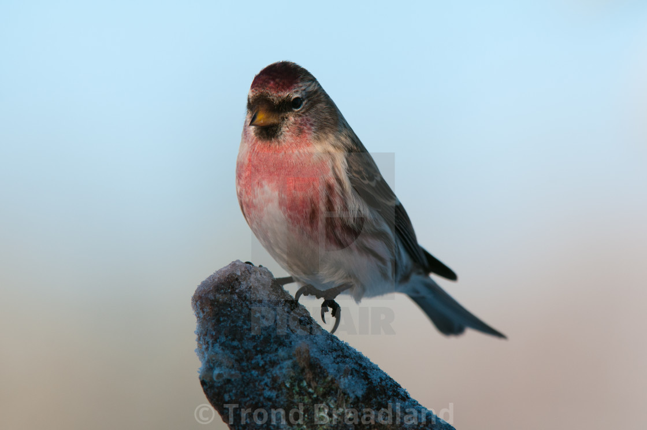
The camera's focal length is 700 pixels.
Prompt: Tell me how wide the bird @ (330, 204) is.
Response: Approx. 4.8 centimeters

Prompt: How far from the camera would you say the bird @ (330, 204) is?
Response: Approx. 23.6 centimeters

